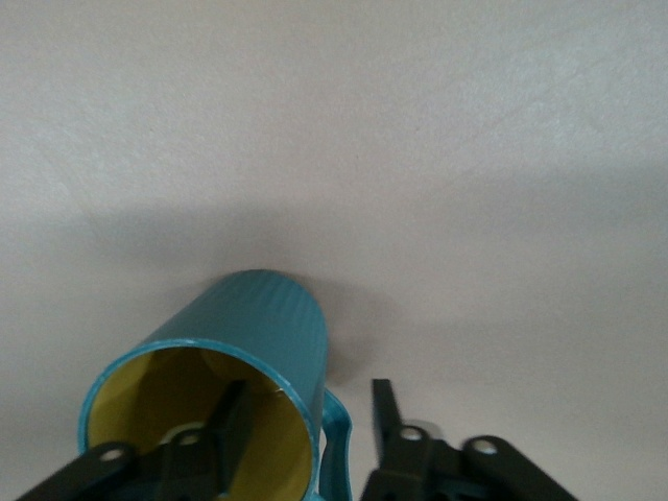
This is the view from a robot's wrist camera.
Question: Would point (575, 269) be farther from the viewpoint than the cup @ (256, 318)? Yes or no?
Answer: Yes.

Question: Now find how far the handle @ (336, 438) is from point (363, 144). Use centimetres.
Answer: Approximately 14.9 centimetres.

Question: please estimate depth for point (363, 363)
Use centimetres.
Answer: Approximately 22.3 centimetres.

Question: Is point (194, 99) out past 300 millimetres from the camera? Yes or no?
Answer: No.

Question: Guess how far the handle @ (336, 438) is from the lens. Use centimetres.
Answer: Approximately 20.6 centimetres.

